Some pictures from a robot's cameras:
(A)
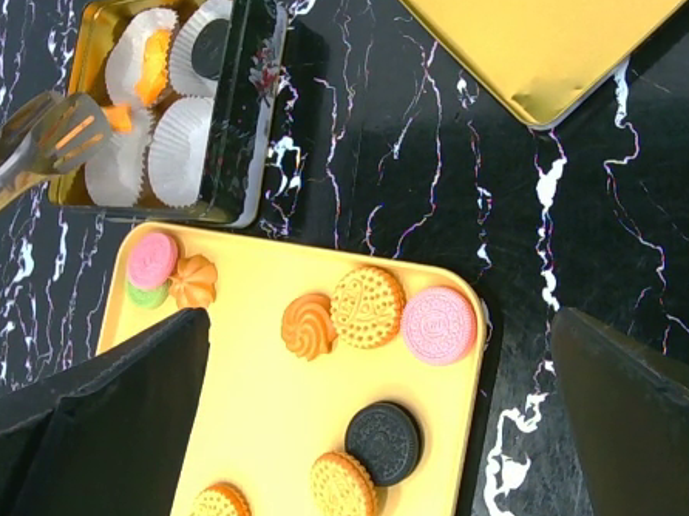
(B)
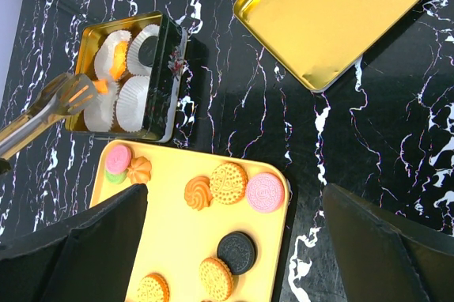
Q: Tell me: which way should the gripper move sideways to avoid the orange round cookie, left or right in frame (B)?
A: right
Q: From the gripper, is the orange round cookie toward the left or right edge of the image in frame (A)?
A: left
